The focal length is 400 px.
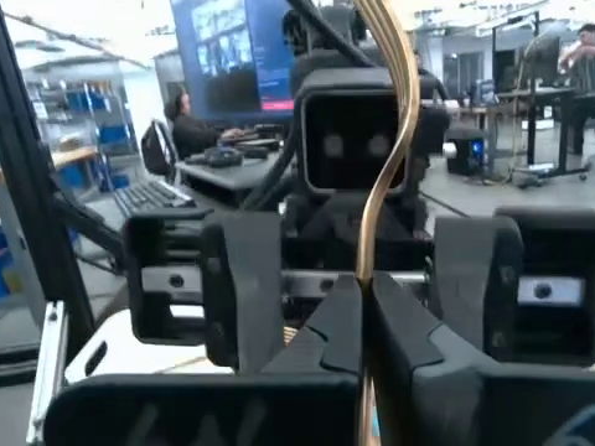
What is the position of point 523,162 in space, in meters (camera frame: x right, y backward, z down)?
(2.650, -4.563, -0.704)

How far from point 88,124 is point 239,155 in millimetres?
4447

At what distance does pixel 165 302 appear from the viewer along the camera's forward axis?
0.559 ft

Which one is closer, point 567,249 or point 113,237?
point 567,249

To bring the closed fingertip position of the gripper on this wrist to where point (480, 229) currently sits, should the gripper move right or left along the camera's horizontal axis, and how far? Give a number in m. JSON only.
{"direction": "right", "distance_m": 0.044}

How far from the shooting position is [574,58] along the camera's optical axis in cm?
440.1

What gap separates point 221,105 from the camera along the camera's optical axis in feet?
4.242

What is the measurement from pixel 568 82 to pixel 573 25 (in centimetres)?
64.5

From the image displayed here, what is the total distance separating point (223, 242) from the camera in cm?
14.0

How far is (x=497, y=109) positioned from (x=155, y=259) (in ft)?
17.344

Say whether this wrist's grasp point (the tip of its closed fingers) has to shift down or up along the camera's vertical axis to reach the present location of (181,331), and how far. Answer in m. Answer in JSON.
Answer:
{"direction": "down", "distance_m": 0.027}

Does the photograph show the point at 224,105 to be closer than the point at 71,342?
No

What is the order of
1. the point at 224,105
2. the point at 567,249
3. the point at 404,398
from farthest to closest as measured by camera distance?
the point at 224,105 > the point at 567,249 > the point at 404,398

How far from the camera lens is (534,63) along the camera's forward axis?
4.294 metres

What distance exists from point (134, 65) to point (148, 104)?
1.534ft

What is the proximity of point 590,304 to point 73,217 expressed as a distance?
0.496 metres

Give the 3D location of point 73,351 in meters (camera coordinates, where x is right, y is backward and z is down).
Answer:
(-0.274, -0.508, 0.158)

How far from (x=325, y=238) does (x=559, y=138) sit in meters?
5.254

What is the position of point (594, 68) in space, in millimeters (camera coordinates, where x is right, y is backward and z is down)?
(3396, -4391, -1767)

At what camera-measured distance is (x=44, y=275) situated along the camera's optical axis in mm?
491

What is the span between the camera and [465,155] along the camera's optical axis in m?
4.737

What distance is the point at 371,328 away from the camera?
0.089 metres

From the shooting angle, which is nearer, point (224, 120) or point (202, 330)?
point (202, 330)

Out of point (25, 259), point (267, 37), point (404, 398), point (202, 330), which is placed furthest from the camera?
point (25, 259)

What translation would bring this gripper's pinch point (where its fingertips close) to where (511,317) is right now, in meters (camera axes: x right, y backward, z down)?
(0.055, -0.022, 0.013)

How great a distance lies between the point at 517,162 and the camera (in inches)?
181.23

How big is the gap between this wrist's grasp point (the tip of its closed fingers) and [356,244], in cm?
5.7
